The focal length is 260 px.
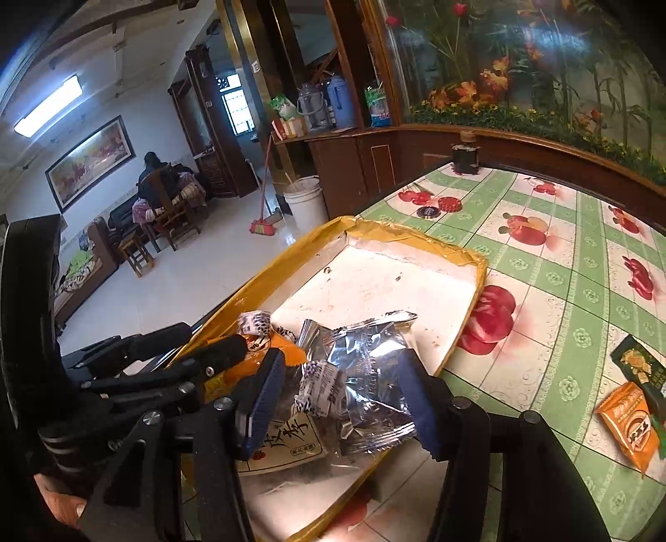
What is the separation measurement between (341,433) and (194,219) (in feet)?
11.209

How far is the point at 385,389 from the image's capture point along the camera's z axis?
5.10 inches

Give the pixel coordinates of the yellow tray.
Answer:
(421, 232)

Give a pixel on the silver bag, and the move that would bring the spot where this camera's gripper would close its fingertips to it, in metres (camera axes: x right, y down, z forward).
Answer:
[366,358], offset (0.015, 0.006, 0.020)

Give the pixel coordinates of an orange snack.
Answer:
[628,425]

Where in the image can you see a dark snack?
(637,367)

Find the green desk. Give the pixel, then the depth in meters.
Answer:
[553, 292], 0.200 meters

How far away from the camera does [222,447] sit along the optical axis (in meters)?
0.055

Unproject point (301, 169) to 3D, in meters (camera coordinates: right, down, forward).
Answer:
(-0.316, -0.969, 1.954)

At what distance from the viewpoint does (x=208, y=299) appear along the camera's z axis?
169.0 centimetres

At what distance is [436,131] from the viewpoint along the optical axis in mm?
1020

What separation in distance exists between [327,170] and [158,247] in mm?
2719

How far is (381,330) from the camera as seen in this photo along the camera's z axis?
16.0 centimetres

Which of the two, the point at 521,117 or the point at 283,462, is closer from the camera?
the point at 283,462

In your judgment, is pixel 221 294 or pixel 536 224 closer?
pixel 536 224

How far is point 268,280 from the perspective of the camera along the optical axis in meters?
0.261

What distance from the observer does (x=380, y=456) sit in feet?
0.387

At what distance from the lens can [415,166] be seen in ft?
4.135

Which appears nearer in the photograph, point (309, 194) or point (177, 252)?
point (309, 194)

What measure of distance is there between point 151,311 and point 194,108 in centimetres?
351.1

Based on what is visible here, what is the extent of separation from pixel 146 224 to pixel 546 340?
362.6 centimetres

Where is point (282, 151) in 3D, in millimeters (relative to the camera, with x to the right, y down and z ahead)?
(-460, -1094, 1834)
